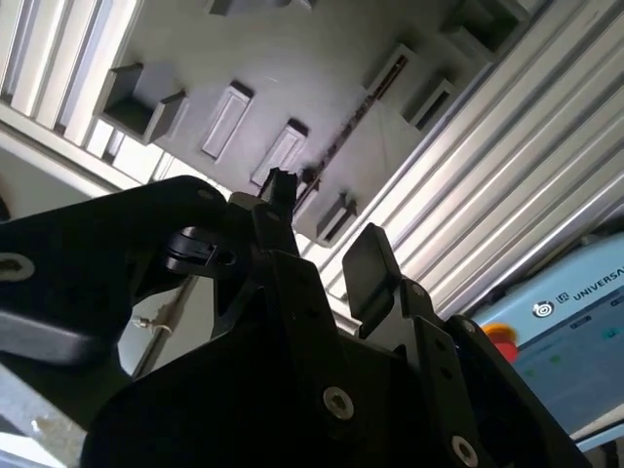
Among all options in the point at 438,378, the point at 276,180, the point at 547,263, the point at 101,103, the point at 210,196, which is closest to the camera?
the point at 438,378

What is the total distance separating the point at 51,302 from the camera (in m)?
0.061

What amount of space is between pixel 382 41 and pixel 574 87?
14.0cm

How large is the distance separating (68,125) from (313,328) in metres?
0.306

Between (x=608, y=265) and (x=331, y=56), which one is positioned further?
(x=608, y=265)

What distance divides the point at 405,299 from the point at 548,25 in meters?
0.244

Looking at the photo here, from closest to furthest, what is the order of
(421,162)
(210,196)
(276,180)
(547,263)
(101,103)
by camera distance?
(210,196) → (276,180) → (101,103) → (421,162) → (547,263)

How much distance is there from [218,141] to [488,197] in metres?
0.217

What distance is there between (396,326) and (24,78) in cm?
32.2

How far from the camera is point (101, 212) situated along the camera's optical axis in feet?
0.272

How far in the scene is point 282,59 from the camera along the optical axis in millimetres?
260

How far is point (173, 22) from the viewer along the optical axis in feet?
0.828

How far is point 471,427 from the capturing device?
2.79 inches

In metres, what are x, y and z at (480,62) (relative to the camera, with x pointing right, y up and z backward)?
(0.114, 0.115, -0.258)

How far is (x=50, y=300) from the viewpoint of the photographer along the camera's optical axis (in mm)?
62

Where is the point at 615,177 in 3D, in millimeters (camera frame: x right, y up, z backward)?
(238, 43, -298)

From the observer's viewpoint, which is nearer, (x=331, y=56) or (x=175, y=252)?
(x=175, y=252)

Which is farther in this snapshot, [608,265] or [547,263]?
[547,263]

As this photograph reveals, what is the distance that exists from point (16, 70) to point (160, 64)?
0.362 feet

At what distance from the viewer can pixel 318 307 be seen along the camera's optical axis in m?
0.082

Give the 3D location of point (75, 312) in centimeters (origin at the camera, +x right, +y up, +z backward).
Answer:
(-3.8, -1.3, -6.2)

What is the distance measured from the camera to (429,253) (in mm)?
338

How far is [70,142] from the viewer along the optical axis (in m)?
0.303
